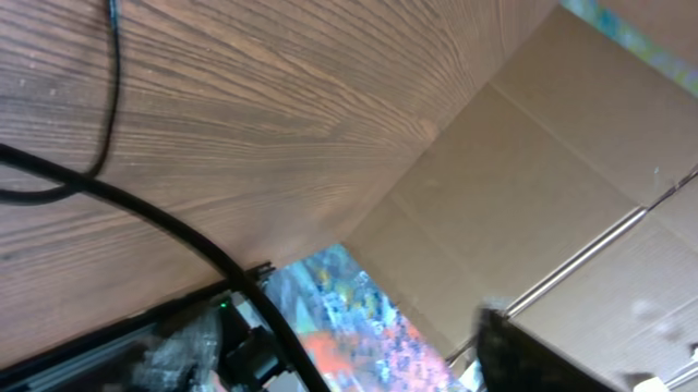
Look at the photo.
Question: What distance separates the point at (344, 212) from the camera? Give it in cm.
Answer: ~80.4 centimeters

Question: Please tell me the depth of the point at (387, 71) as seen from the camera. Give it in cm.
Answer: ~43.0 centimeters

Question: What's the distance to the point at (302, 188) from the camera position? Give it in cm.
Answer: ~51.6 centimeters

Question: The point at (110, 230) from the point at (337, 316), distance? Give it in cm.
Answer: ~94.3 centimeters

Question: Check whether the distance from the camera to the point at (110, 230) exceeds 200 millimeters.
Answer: yep

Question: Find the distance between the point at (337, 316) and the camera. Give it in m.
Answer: ~1.144 meters

